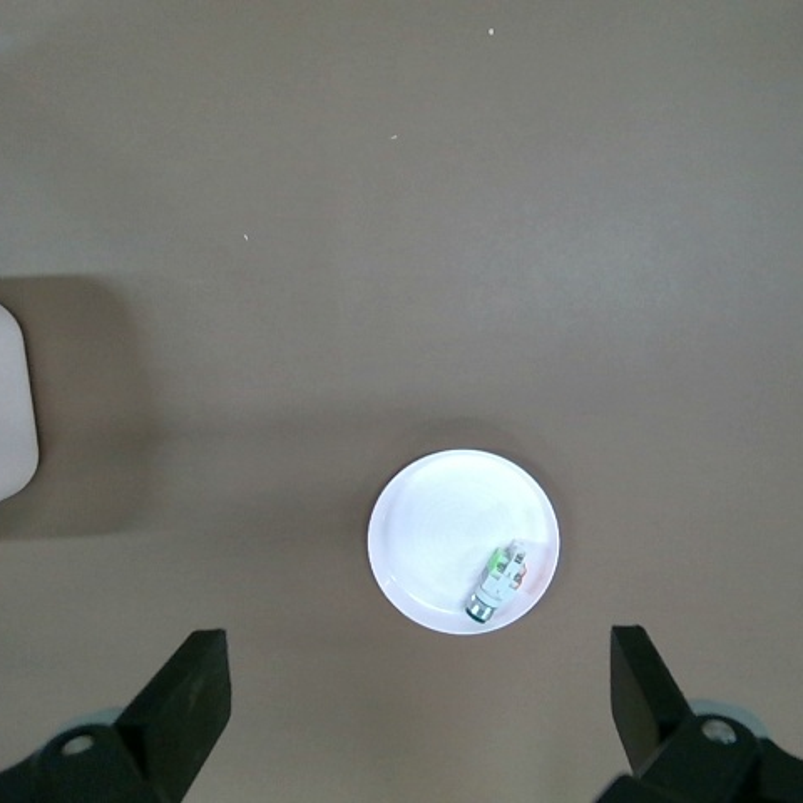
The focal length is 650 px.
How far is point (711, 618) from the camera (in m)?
0.644
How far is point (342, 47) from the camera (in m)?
0.585
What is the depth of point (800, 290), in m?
0.603
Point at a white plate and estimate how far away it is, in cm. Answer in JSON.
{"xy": [455, 506], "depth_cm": 63.1}
